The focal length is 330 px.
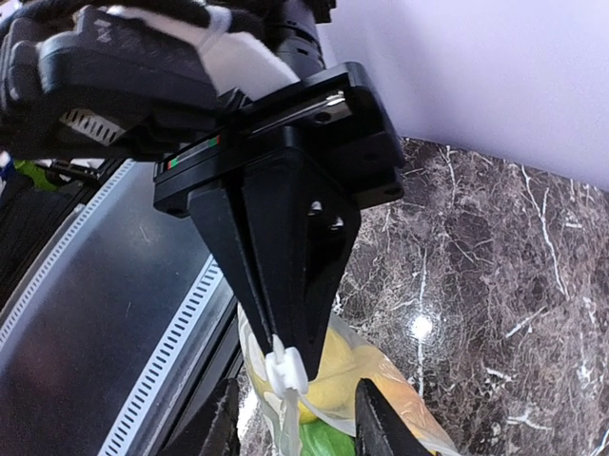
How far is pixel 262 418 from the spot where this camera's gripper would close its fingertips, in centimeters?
30.7

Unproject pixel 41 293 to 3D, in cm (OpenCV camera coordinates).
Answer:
(-49.8, 12.6, 49.5)

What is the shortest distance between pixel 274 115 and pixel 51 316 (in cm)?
58.9

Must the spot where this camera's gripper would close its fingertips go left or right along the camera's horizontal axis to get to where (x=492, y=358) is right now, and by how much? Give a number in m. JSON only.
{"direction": "right", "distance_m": 0.250}

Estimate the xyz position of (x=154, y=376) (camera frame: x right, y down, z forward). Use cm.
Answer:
(-19.2, 20.2, 38.5)

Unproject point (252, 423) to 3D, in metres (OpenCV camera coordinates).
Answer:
(-0.052, 0.233, 0.340)

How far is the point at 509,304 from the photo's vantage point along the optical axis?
37.9 centimetres

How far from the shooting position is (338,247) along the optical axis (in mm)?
137

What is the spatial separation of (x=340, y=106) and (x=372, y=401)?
91 millimetres

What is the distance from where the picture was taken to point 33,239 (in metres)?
0.605

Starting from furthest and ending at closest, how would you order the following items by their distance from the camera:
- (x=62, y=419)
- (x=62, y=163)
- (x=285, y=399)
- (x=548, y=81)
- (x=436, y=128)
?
(x=62, y=163) > (x=436, y=128) > (x=548, y=81) > (x=62, y=419) > (x=285, y=399)

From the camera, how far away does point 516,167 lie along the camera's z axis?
0.529 metres

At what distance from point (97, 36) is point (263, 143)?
0.067 m

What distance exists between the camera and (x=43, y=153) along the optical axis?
2.45 inches

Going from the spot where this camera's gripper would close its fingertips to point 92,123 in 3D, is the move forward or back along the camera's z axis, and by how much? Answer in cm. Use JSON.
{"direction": "back", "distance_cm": 3.4}

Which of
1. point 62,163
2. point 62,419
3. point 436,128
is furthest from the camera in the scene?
point 62,163

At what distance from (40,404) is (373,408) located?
1.866 feet

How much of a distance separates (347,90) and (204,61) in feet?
0.152

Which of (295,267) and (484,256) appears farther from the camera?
(484,256)

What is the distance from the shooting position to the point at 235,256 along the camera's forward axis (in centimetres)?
10.9

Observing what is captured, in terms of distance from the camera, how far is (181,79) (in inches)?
2.56

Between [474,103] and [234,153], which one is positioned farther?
[474,103]

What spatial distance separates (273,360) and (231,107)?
3.69 inches

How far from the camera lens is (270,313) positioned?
0.104 meters

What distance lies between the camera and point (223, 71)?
0.092 metres

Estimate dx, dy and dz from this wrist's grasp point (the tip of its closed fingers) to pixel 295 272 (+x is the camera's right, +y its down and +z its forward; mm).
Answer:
(0, -38, 9)

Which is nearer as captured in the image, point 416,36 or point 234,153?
point 234,153
